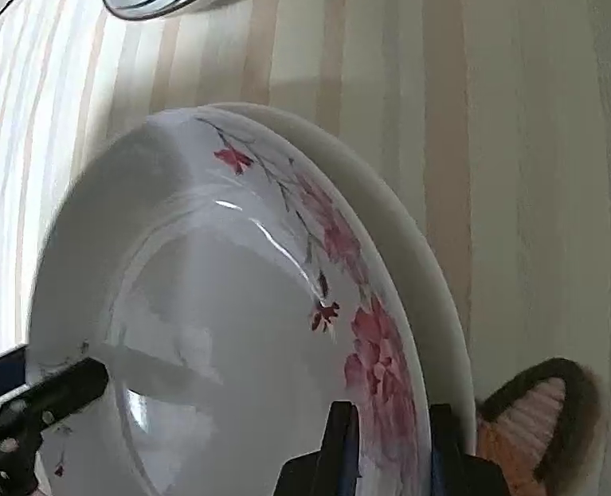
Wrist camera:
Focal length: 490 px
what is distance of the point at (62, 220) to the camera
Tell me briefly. Looking through the camera, the point at (62, 220) is about 19.8 centimetres away.
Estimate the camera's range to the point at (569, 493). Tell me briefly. Relative to the camera, the point at (569, 493) sits at a depth of 12.1 centimetres.
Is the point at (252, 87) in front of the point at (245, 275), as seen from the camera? nope
